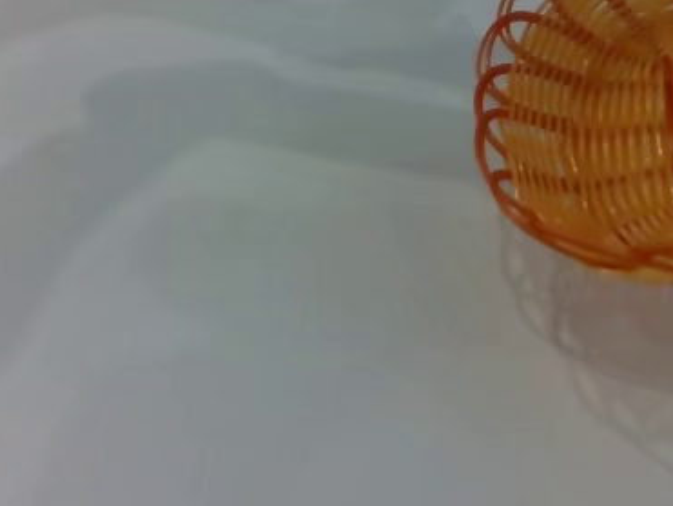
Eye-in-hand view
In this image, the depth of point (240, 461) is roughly thirty-four centimetres.
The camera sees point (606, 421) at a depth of thirty-five centimetres.
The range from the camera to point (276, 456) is thirty-four centimetres.
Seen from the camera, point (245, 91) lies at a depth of fifty-three centimetres.
